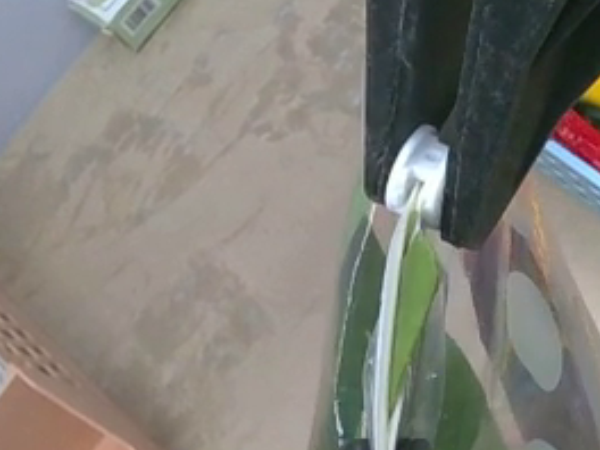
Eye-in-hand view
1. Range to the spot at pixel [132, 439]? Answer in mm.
500 millimeters.
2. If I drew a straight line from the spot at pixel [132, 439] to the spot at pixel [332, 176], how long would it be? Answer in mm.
197 millimeters.
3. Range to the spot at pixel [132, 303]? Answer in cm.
58.7 centimeters.
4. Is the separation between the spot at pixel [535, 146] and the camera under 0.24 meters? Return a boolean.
True
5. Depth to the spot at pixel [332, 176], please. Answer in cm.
55.9 centimeters.
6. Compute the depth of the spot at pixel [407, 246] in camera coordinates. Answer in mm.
144 millimeters.
